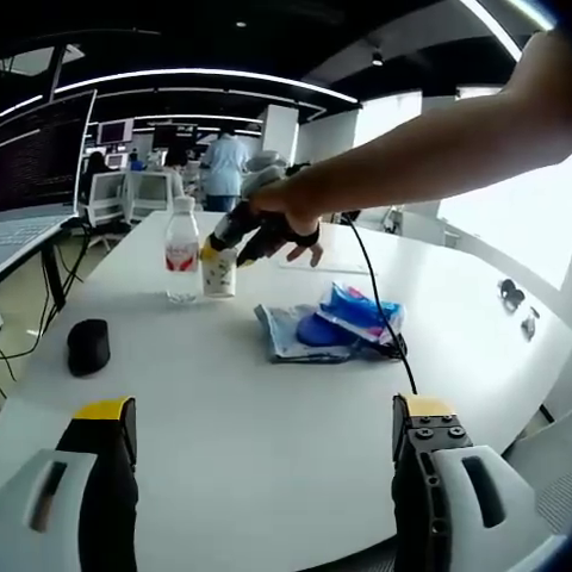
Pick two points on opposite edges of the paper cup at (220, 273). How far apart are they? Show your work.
Physical size: about 5.3 cm
Edge pixels: (203, 273), (235, 273)
Size in the image = 235 - 203 = 32 px
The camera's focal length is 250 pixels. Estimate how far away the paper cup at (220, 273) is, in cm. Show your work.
Distance from the camera = focal length * physical size / size in the image = 250 * 5.3 / 32 = 41.4 cm
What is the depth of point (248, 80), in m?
3.684
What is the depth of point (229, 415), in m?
0.243
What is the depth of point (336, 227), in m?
1.153
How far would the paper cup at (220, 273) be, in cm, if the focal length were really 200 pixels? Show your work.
Distance from the camera = focal length * physical size / size in the image = 200 * 5.3 / 32 = 33.1 cm
